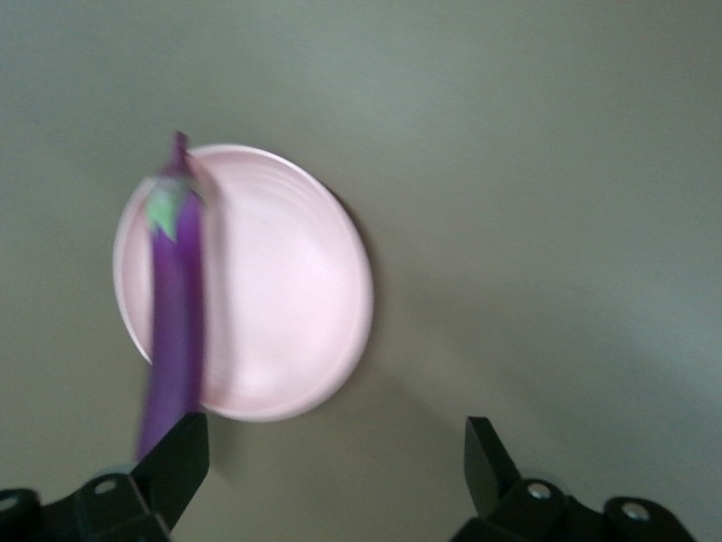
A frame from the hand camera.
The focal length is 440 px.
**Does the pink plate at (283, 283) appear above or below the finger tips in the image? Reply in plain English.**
The pink plate at (283, 283) appears above the finger tips in the image.

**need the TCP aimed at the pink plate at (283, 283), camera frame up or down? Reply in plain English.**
Per the wrist feed, pointing the jaws at the pink plate at (283, 283) needs a move up.

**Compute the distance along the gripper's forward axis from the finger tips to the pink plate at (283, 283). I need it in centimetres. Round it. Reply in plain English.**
Measured along the approach axis, the fingertips are short of the pink plate at (283, 283) by 16 centimetres.

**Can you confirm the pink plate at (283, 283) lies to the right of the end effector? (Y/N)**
N

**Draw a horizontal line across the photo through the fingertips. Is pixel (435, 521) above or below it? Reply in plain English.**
In the photo, pixel (435, 521) is below the fingertips.

